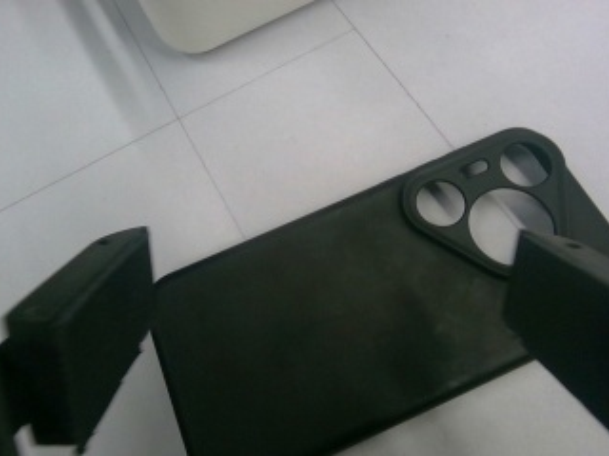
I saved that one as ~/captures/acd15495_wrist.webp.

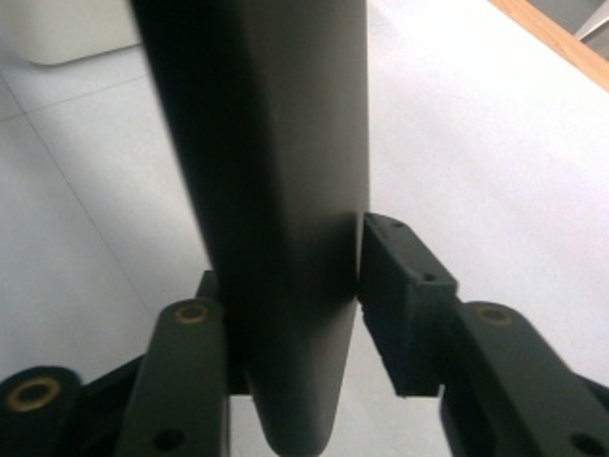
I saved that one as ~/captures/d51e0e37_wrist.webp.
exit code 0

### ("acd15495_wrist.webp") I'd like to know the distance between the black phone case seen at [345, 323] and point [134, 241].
I'd say 3.1 inches.

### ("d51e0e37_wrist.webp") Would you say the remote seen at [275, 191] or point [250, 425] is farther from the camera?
That would be point [250, 425].

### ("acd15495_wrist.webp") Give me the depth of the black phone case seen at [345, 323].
The black phone case seen at [345, 323] sits about 5.5 inches away.

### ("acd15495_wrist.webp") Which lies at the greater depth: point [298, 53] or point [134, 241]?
That's point [298, 53].

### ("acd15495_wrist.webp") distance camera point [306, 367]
Around 5.4 inches.

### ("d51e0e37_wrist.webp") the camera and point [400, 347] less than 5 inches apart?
Yes

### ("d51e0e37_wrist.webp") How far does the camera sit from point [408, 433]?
Estimated at 6.9 inches.

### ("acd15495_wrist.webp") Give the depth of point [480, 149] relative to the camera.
Approximately 6.2 inches.

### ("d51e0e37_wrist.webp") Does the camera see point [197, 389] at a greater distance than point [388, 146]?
No

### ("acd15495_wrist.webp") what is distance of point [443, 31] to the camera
Depth: 7.5 inches.

